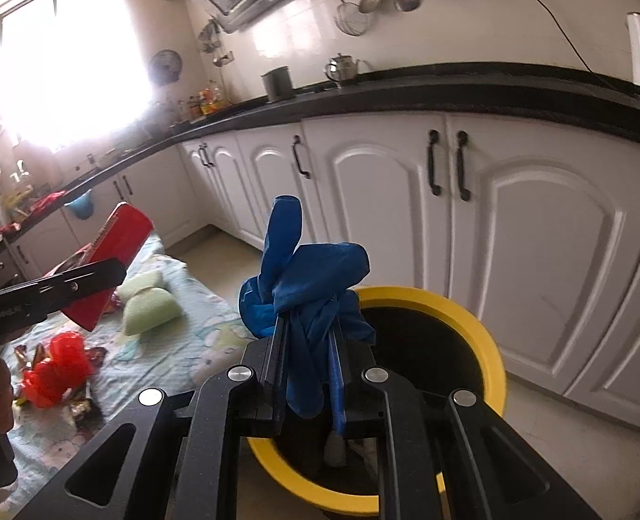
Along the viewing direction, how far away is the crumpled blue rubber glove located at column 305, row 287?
About 11.5 cm from the camera.
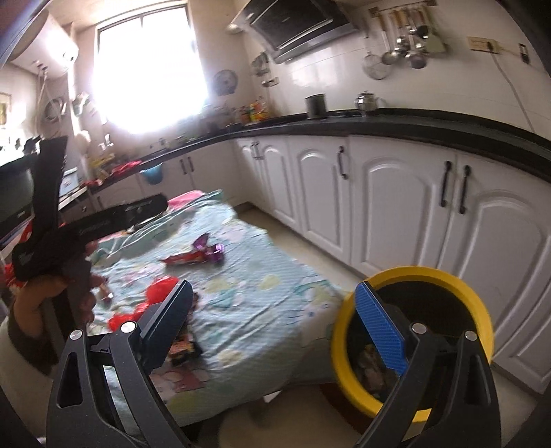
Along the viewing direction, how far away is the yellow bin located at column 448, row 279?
About 27.2 cm from the camera.
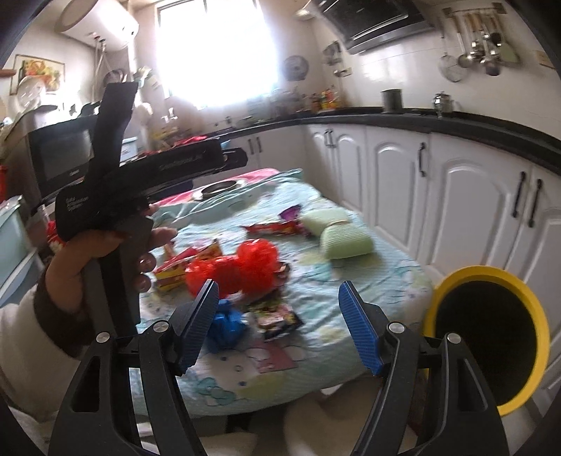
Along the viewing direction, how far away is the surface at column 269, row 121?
About 178.0 cm from the camera.
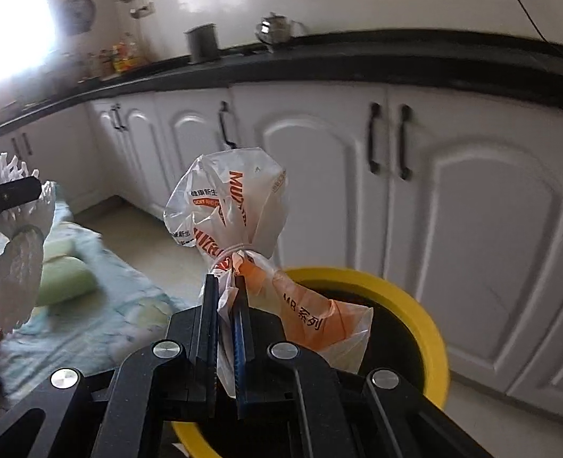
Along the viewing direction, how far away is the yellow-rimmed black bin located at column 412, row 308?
About 33.1 cm from the camera.
